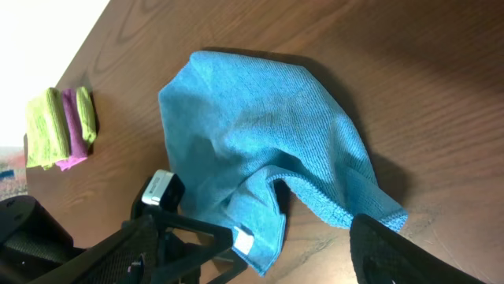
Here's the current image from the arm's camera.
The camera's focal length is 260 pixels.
The gap between the jaw tips and the cloth at x=260, y=129 is about 14.9 cm.
You point straight at the small white tag after moving 0.6 cm to the left and 14.8 cm down.
The distance between the lens and the small white tag is 28.3 cm.
